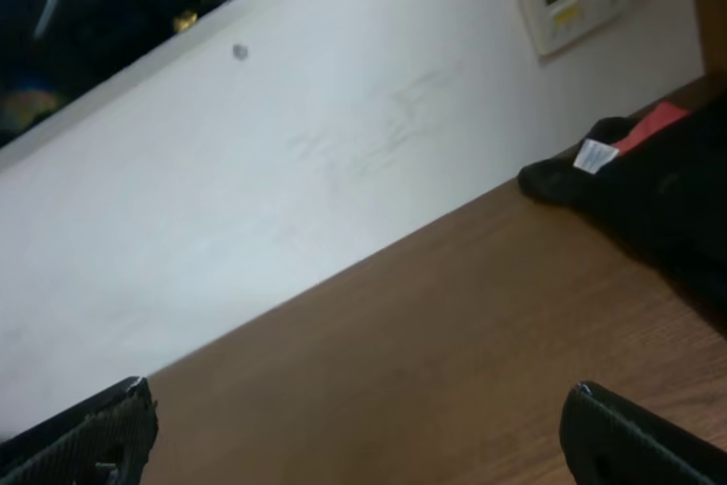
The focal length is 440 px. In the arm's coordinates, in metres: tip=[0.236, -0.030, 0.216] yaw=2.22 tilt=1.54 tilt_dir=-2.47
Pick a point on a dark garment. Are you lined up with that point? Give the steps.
Dark garment: at (689, 197)
Going straight down, the gripper lands: below the image
Gap right in the image ≈ 0.219 m
Gap up in the image ≈ 0.280 m
Image right, in the arm's axes = (cos(yaw), sin(yaw)) = (cos(2.22), sin(2.22)) = (-0.605, 0.797)
Image up, in the arm's axes = (-sin(yaw), cos(yaw)) = (-0.797, -0.605)
Move = gap right * image right + gap up * image up = 0.219 * (-0.605, 0.797) + 0.280 * (-0.797, -0.605) = (-0.356, 0.005) m
Goal = tip + move = (0.236, -0.030) + (-0.356, 0.005) = (-0.120, -0.025) m
Length of the move = sqrt((-0.356)^2 + 0.005^2) = 0.356 m
Lined up (within 0.02 m)? 0.356 >= 0.02, so no
